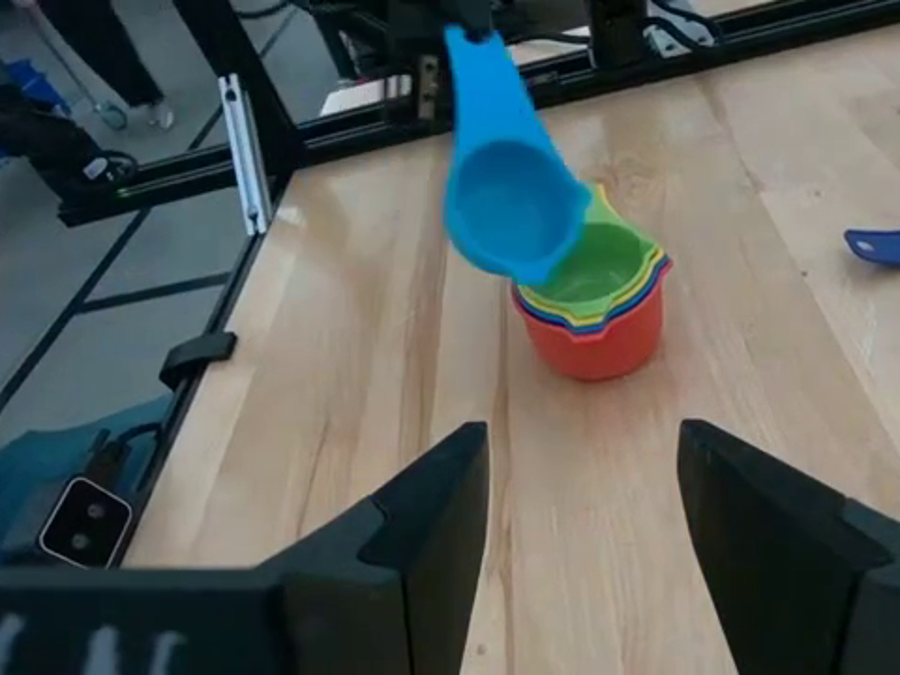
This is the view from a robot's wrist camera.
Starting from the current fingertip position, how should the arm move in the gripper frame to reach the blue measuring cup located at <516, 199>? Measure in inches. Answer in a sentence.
Go 0.5 inches left, 0.7 inches up and 7.3 inches forward.

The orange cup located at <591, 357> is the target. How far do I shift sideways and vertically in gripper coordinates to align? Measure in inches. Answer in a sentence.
To center the orange cup located at <591, 357> on the tool axis, the gripper moves 1.0 inches right and 2.6 inches down.

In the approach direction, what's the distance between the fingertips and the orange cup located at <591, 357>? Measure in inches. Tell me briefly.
7.9 inches along the approach axis.

